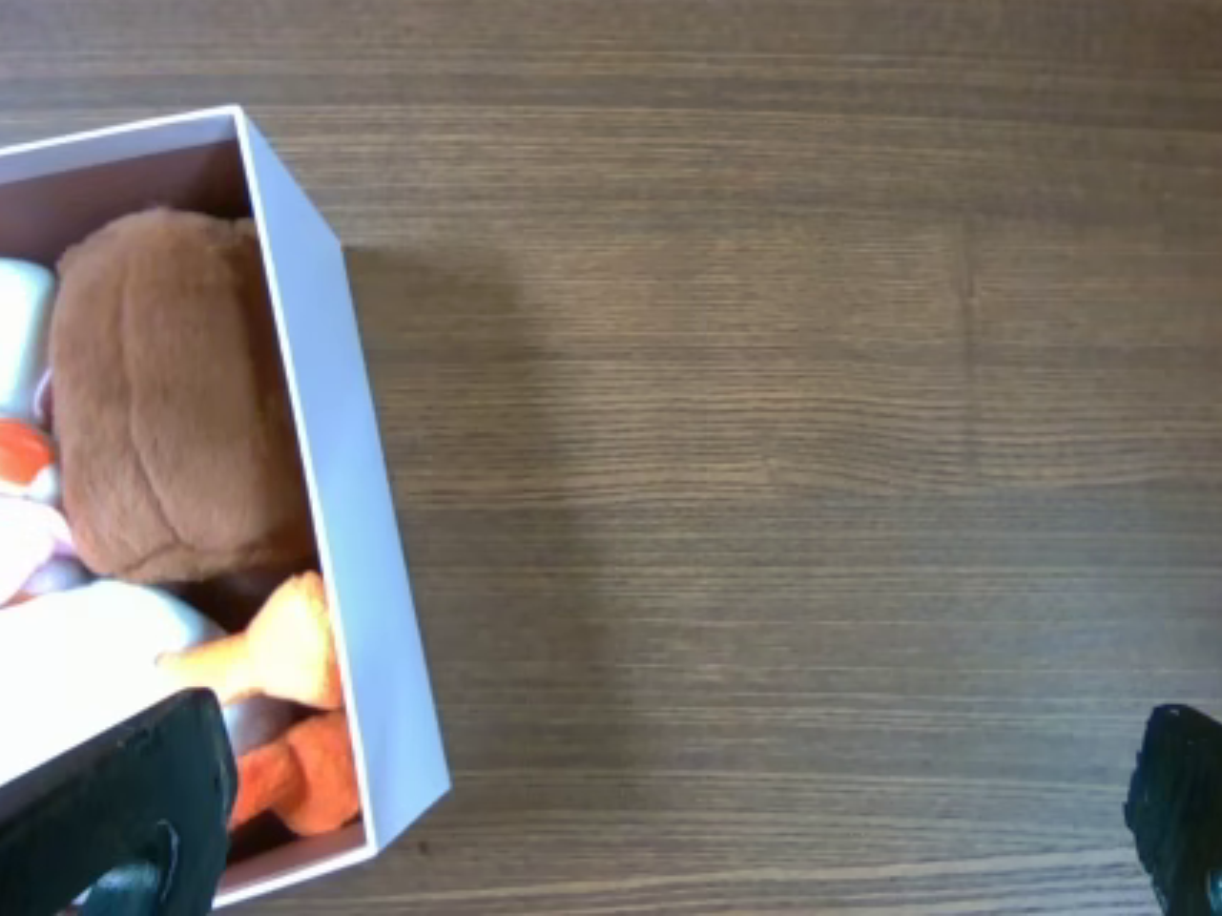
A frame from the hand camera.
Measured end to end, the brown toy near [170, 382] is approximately 98 millimeters.
